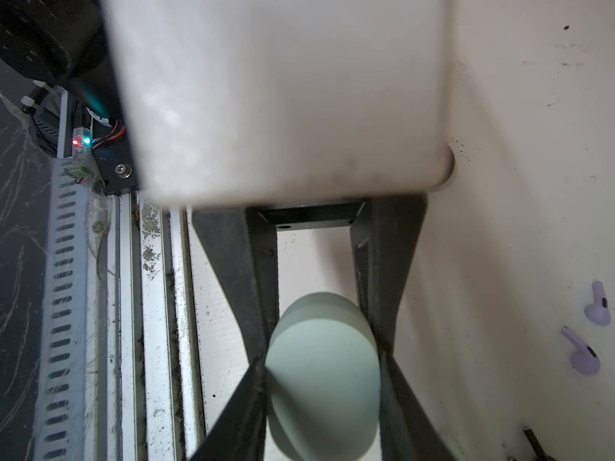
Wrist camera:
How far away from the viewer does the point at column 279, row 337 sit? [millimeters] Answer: about 86 mm
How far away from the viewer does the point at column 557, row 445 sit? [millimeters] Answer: about 187 mm
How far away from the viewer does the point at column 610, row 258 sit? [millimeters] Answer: about 214 mm
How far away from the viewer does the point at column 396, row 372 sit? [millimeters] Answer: about 83 mm
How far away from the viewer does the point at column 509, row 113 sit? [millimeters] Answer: about 257 mm
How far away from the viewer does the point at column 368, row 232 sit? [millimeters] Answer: about 99 mm
